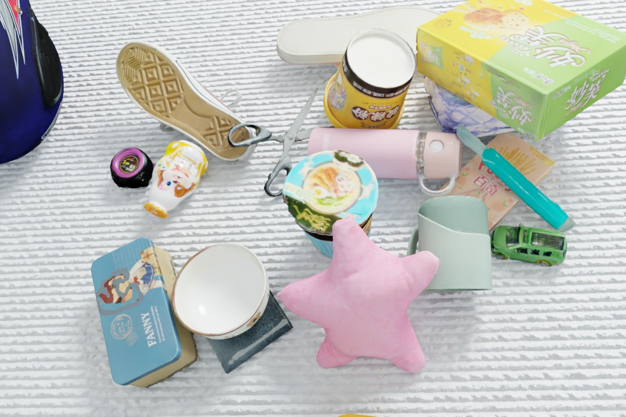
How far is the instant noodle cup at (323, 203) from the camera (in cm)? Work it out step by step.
Edge pixels: (314, 154), (367, 235)
True size ≈ 12.0 cm
Size in pixels = sqrt((367 - 314)^2 + (235 - 154)^2) = 97 px
Focal length ≈ 530 px
Distance from the camera = focal length * true size / size in pixels = 530 * 12.0 / 97 = 65.6 cm
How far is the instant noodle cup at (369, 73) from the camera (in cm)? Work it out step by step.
Edge pixels: (373, 29), (373, 129)
True size ≈ 13.7 cm
Size in pixels = 129 - 29 = 100 px
Distance from the camera = focal length * true size / size in pixels = 530 * 13.7 / 100 = 72.6 cm
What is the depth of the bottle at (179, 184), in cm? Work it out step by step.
Edge pixels: (196, 144), (152, 214)
True size ≈ 11.5 cm
Size in pixels = sqrt((196 - 152)^2 + (214 - 144)^2) = 83 px
Distance from the camera = focal length * true size / size in pixels = 530 * 11.5 / 83 = 73.4 cm
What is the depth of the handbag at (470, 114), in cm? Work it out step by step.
Edge pixels: (424, 78), (513, 131)
True size ≈ 14.3 cm
Size in pixels = sqrt((513 - 424)^2 + (131 - 78)^2) = 104 px
Distance from the camera = focal length * true size / size in pixels = 530 * 14.3 / 104 = 72.9 cm
